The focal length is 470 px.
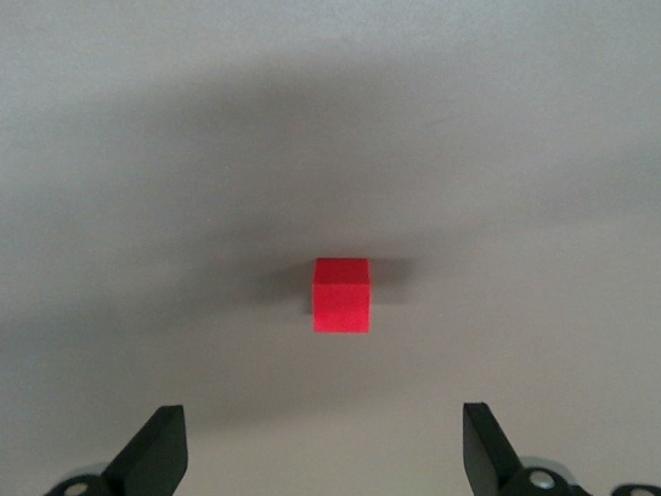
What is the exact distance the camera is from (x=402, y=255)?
0.310 metres

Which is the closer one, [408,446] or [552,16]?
[552,16]

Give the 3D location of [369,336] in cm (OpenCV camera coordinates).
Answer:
(2.9, 6.3, 33.8)

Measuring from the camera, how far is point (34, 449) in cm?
39.8

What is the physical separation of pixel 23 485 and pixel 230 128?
0.367 meters

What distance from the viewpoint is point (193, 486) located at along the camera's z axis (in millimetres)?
412

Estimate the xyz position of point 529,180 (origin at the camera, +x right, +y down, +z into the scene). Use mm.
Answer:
(123, -42, 284)

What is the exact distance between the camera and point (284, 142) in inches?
11.08

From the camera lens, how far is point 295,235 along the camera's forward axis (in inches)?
12.08

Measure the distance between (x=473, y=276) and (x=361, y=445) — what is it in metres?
0.173

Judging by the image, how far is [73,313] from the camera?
1.112ft

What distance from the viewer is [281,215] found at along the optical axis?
0.301m

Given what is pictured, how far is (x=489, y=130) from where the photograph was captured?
0.272m

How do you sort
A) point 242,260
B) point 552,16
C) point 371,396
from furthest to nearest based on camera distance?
point 371,396 > point 242,260 > point 552,16

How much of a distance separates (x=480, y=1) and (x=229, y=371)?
0.967 feet

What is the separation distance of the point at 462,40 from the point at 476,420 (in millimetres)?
204

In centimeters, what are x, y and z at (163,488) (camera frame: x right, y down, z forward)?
(-4.7, 6.8, 13.5)

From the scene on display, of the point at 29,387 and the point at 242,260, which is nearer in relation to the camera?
the point at 242,260

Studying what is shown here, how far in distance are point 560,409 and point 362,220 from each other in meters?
0.225

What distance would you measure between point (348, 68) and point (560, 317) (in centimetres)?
22.4

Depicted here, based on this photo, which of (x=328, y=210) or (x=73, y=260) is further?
(x=73, y=260)

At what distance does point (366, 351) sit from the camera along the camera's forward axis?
0.345 m

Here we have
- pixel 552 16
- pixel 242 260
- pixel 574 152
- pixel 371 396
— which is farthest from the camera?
pixel 371 396
